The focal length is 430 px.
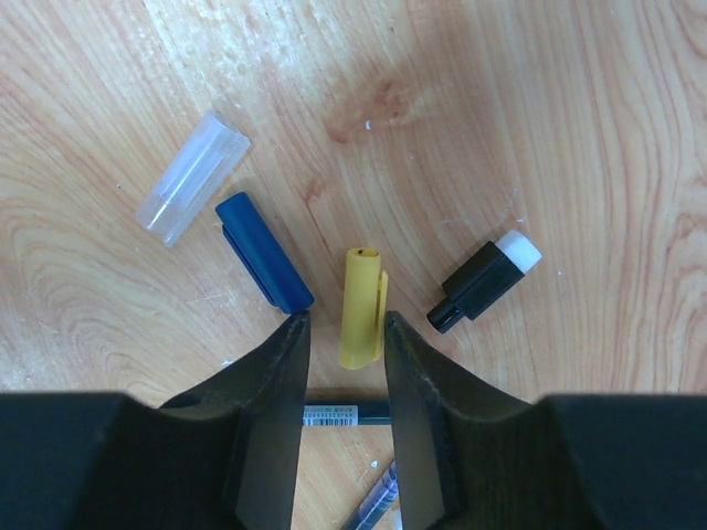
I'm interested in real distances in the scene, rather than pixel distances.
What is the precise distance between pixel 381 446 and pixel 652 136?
147 mm

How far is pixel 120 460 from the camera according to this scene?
3.2cm

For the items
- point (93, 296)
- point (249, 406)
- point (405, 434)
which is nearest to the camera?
point (249, 406)

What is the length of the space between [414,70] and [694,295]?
0.13 metres

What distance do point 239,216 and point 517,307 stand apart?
10.1 centimetres

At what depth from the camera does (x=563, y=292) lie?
0.501 feet

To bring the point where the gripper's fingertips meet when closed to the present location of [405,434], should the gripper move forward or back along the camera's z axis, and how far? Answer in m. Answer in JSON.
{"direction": "back", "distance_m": 0.058}

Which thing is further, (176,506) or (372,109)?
(372,109)

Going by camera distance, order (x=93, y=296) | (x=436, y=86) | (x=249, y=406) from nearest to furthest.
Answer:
(x=249, y=406) < (x=436, y=86) < (x=93, y=296)

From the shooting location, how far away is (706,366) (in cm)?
16.7

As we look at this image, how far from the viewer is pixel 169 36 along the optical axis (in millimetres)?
119

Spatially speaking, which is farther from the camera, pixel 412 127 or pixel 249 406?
pixel 412 127

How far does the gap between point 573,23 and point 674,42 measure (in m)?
0.03

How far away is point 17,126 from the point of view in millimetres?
127

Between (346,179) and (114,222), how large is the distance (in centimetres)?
7.6

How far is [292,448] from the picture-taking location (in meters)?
0.10

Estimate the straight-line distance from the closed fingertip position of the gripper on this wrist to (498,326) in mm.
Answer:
61

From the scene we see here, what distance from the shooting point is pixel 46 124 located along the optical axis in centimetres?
12.7

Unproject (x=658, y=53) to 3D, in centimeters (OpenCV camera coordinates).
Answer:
(9.1, -6.2, 12.5)

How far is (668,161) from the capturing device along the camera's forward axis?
137 millimetres

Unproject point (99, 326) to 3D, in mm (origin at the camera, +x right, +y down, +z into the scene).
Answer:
(-89, 23, 151)

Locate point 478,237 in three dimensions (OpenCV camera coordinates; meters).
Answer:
(0.043, -0.008, 0.144)

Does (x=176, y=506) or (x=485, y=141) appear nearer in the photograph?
(x=176, y=506)

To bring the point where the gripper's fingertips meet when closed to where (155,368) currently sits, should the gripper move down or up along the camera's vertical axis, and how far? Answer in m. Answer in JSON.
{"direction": "down", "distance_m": 0.020}

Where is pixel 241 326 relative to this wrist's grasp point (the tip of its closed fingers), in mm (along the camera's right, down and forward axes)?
(-32, 3, 4)

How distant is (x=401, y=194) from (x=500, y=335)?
2.58 inches

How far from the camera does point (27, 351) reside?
15.4 centimetres
